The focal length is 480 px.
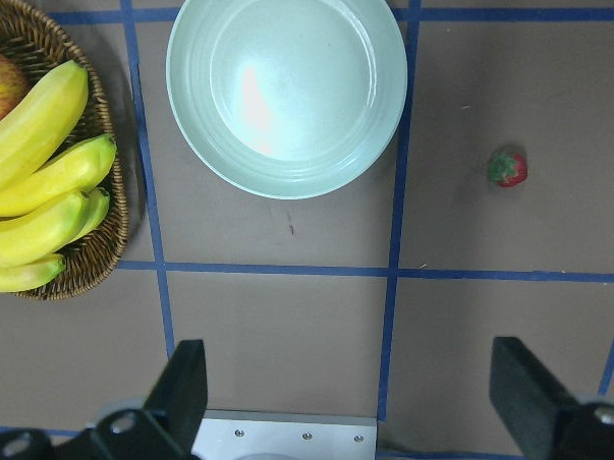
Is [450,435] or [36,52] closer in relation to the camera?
[36,52]

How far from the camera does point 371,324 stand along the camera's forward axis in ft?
1.646

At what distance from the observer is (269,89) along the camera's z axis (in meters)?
0.411

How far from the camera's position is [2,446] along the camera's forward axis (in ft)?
0.299

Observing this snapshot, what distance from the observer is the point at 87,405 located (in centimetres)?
57.3

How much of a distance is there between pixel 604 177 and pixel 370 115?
22.1 centimetres

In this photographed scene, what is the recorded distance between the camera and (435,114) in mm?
415

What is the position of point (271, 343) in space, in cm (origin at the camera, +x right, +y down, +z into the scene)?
(-3.9, 12.4, 52.0)

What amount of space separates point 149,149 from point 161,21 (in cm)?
11.1

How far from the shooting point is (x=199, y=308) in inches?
20.03

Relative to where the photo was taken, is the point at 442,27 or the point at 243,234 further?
the point at 243,234

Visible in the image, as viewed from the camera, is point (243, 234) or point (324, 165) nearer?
point (324, 165)

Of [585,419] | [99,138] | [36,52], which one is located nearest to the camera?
[585,419]

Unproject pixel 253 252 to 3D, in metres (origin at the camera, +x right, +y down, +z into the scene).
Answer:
(-0.054, 0.023, 0.479)

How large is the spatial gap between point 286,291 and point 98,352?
0.233m

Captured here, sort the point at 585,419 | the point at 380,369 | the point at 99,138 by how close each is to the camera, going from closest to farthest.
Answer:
the point at 585,419 < the point at 99,138 < the point at 380,369

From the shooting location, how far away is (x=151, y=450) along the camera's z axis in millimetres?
88

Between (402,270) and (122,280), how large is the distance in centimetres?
29.0

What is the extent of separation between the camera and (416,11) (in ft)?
1.262

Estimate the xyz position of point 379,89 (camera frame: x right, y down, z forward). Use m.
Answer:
(0.060, -0.118, 0.398)

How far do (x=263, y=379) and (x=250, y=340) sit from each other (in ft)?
0.175

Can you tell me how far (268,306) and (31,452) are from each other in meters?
0.413

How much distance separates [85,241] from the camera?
1.543ft
